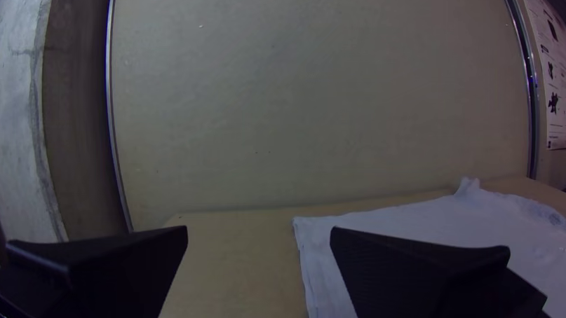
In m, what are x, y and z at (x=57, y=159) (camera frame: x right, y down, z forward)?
(-0.501, -0.007, 0.366)

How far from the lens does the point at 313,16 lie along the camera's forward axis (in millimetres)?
524

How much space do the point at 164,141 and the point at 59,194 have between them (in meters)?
0.304

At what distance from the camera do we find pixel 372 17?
0.528 metres

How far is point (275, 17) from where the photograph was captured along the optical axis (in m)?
0.522

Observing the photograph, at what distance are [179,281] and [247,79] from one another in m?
0.446

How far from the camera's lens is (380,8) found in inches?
20.60

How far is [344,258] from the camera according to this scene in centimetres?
9.2

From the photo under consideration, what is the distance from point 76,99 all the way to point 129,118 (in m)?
0.163

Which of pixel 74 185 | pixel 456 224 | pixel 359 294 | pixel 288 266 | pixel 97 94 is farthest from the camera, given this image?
pixel 97 94

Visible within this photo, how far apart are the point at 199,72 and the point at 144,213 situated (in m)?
0.411

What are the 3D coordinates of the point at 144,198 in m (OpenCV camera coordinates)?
(-0.376, 0.106, 0.578)

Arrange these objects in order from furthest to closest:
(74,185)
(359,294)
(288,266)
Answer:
(74,185)
(288,266)
(359,294)

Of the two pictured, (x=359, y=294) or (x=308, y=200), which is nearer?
(x=359, y=294)

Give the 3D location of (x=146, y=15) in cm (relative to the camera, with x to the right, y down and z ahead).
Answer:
(-35.5, -40.1, 49.5)

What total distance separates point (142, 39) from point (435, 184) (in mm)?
897

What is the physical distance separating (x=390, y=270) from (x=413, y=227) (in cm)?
39.5

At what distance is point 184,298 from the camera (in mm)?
254

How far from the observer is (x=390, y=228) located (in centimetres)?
39.7

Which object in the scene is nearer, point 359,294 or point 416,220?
point 359,294

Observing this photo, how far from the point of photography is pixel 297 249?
14.65 inches

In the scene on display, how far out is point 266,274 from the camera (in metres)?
0.312

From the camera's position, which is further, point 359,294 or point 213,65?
point 213,65
